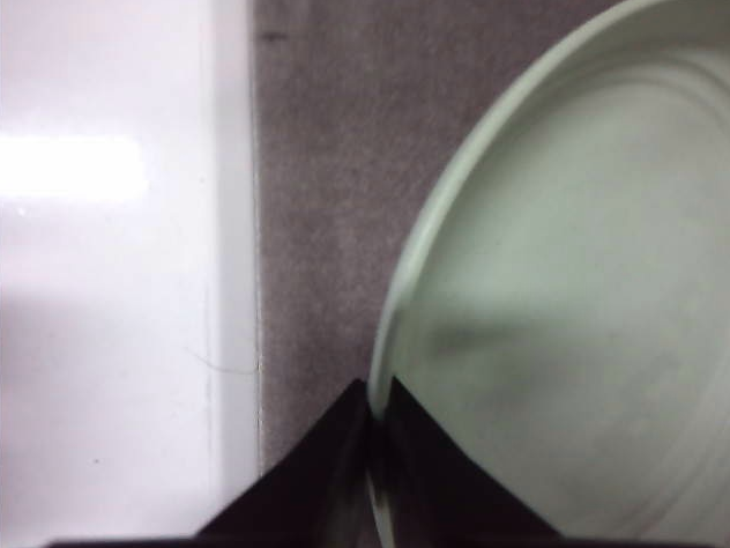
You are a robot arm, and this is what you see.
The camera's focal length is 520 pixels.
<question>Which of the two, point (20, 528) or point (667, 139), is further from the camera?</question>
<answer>point (20, 528)</answer>
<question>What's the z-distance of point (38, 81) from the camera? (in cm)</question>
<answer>18.0</answer>
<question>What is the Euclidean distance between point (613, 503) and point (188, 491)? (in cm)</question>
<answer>14.8</answer>
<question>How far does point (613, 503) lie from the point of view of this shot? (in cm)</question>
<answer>17.5</answer>
